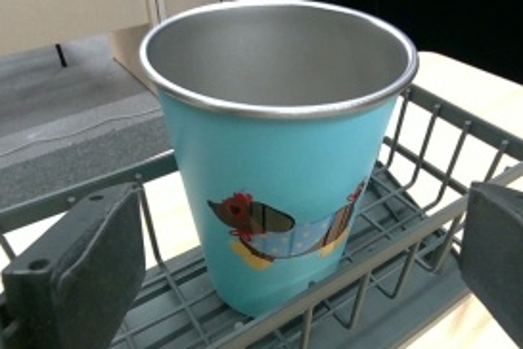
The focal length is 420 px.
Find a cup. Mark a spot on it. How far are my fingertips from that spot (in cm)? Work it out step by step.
Where the fingertips would meet: at (305, 202), depth ≈ 11.4 cm
Cup: at (280, 73), depth ≈ 18.2 cm
Forward = object depth − fingertip depth = 18.2 − 11.4 = 6.8 cm
Right of the fingertips ≈ -0.5 cm
Down from the fingertips ≈ -5.2 cm
Straight-line distance = √(forward² + right² + down²) = √(6.8² + (-0.5)² + (-5.2)²) = 8.6 cm
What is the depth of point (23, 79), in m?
1.898
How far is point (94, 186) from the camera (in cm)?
17.2
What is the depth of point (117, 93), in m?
1.825
